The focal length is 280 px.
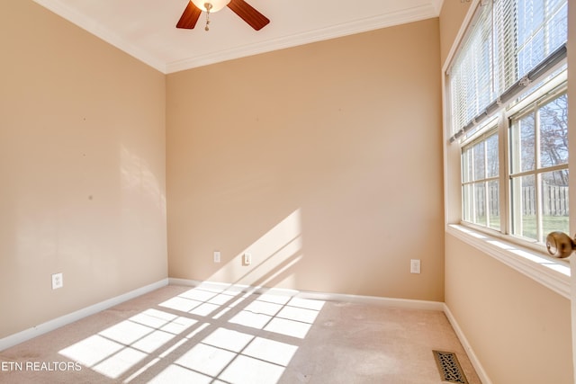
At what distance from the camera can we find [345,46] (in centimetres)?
264

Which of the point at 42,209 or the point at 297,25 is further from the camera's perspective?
the point at 297,25

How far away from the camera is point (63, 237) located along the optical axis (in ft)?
7.44

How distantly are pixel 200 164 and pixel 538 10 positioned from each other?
2.88 m

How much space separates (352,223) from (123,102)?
255 centimetres

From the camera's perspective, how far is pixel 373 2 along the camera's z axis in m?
2.30

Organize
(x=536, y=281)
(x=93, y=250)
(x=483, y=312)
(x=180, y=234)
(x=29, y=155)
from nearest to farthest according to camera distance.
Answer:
(x=536, y=281) < (x=483, y=312) < (x=29, y=155) < (x=93, y=250) < (x=180, y=234)

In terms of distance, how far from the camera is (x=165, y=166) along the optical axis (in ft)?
10.8

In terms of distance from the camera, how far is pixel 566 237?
22.0 inches

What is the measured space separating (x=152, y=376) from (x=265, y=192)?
1739 millimetres

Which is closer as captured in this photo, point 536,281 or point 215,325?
point 536,281

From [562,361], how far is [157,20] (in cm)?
329

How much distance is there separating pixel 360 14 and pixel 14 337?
3.65 m

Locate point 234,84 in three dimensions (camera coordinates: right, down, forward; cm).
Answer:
(-58, -117, 303)

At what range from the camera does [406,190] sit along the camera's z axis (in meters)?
2.47

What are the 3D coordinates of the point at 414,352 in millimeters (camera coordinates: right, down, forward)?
(816, 1040, 1808)

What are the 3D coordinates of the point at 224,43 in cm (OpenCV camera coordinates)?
(-65, -152, 287)

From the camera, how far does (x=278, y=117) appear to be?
2.84 metres

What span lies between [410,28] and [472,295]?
2.19 m

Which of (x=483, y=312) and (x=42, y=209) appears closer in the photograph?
(x=483, y=312)

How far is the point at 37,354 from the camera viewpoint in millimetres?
1826

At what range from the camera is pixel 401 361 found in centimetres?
172

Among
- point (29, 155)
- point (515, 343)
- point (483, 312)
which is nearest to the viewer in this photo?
point (515, 343)
